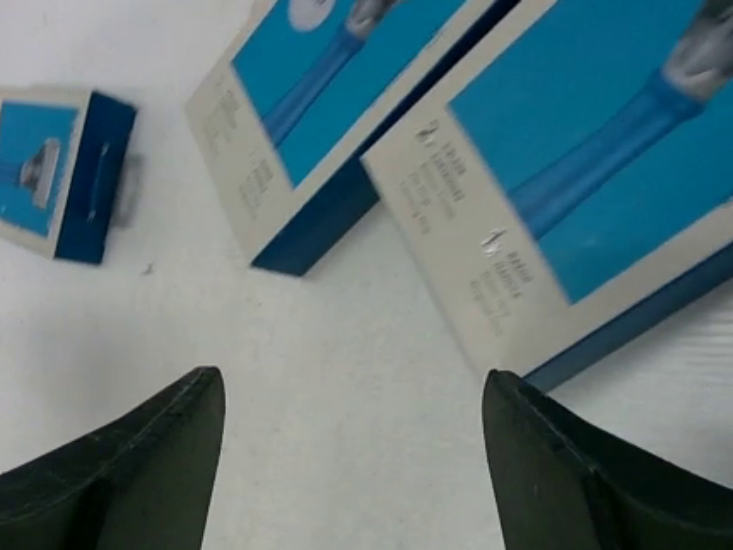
What's the 3D distance the spot at (663,139) to the spot at (311,4), in cm?
Answer:
17.5 cm.
The spot at (380,105) vs the spot at (574,187): is the first one nearer the camera?
Answer:
No.
Verify: the spot at (50,234) has smaller depth from the camera than the spot at (351,393).
Answer:
No.
